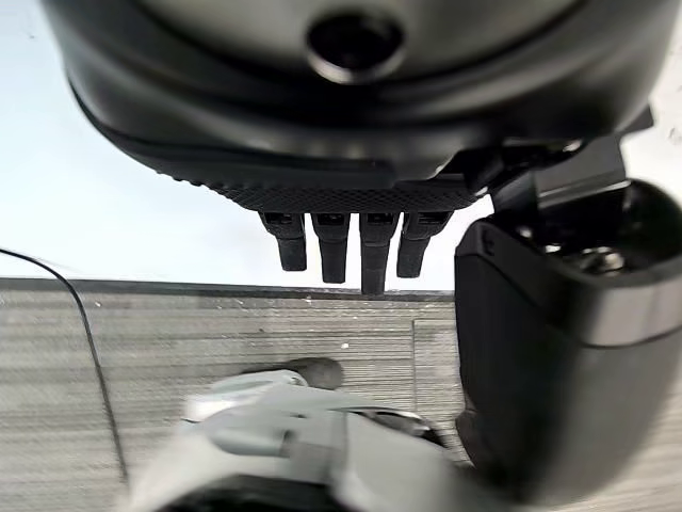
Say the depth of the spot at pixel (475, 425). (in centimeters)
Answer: 10.5 cm
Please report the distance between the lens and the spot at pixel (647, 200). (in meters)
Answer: 0.062 m
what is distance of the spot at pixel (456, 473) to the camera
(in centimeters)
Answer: 11.1 cm
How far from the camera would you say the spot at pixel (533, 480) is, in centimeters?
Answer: 9.3 cm
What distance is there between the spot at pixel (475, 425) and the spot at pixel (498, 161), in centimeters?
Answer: 8.3 cm
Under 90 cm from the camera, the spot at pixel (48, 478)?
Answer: yes
